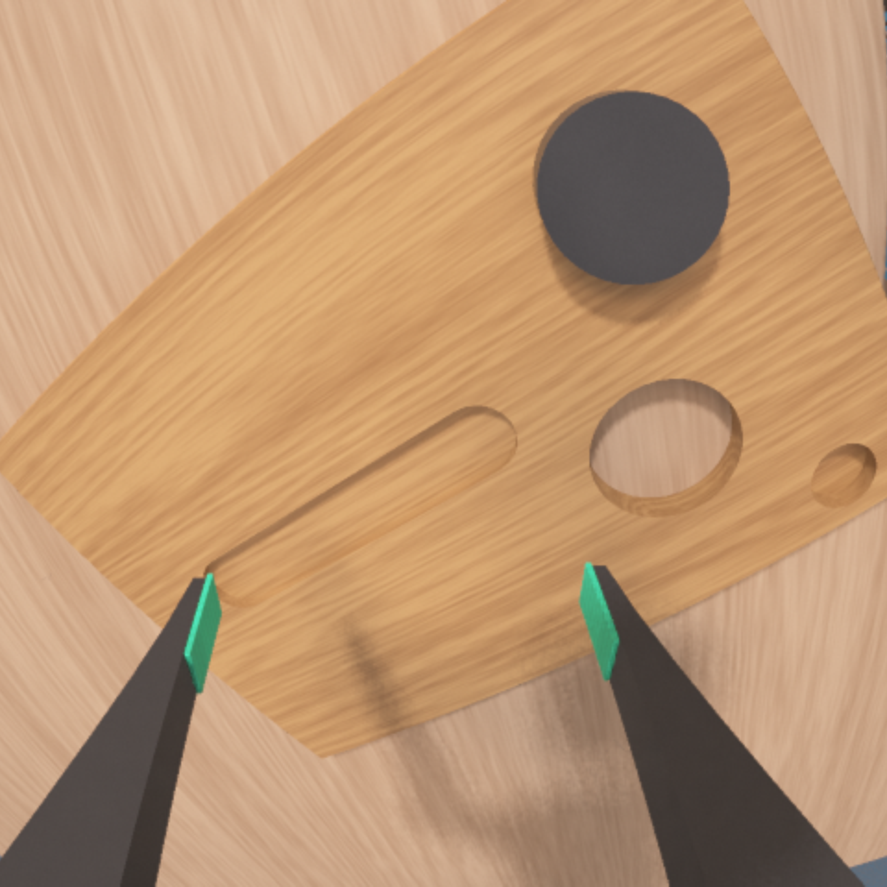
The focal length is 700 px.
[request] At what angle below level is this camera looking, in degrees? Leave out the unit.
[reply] 60
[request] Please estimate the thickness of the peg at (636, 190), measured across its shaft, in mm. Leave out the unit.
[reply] 36
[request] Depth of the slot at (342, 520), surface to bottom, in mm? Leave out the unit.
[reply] 4
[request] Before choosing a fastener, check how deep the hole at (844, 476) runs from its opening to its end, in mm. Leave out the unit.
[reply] 7
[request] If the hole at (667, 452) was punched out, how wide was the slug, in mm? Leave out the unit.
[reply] 37
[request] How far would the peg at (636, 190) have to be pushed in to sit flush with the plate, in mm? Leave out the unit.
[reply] 10
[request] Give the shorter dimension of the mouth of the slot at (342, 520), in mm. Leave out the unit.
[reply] 18
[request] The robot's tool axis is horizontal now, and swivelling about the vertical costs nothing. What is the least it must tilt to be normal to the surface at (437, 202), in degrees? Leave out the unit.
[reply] 90
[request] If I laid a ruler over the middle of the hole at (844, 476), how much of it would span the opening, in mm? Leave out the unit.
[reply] 19
